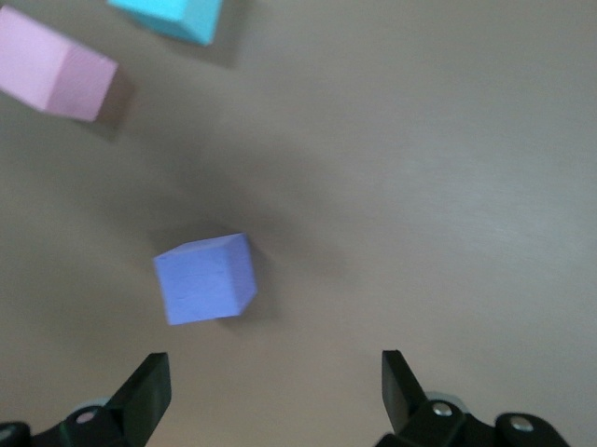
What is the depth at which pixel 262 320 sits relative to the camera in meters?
0.349

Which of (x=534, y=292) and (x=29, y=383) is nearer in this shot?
(x=534, y=292)

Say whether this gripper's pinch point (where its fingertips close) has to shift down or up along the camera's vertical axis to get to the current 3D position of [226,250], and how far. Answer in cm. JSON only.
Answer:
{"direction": "up", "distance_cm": 4.0}

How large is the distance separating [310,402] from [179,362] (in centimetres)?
13.8

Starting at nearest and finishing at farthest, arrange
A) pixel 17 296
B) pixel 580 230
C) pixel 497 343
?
pixel 580 230 → pixel 497 343 → pixel 17 296

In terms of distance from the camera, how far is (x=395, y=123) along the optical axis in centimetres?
30.6

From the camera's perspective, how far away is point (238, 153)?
1.074 ft

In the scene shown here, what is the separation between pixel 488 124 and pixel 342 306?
20.1 centimetres

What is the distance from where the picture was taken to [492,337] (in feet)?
1.057

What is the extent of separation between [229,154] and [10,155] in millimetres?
222

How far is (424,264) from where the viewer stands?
1.051 ft

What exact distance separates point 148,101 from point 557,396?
1.501 feet

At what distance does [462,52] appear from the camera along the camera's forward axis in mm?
292

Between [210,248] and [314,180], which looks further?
[314,180]

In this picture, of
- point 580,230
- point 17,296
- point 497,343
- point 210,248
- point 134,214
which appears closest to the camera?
point 210,248

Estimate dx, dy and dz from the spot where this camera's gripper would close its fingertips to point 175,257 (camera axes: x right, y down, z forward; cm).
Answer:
(-8.7, -3.4, 11.9)

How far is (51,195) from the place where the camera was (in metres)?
0.354

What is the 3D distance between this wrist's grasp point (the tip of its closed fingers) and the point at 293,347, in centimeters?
19.4

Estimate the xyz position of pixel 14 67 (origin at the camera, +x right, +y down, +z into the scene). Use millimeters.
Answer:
(-213, -117, 266)

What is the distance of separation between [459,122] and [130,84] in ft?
0.963

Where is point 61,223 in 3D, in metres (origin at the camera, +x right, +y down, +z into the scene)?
(-0.240, -0.002, 0.358)

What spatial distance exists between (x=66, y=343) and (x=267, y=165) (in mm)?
287

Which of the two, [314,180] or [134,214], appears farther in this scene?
[134,214]

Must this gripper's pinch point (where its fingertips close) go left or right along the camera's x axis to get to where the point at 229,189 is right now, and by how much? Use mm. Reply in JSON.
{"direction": "left", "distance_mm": 56}

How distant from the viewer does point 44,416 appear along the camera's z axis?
395 millimetres

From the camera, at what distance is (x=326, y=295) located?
33.7 cm

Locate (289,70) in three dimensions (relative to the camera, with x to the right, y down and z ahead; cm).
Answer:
(-1.0, -13.4, 31.1)
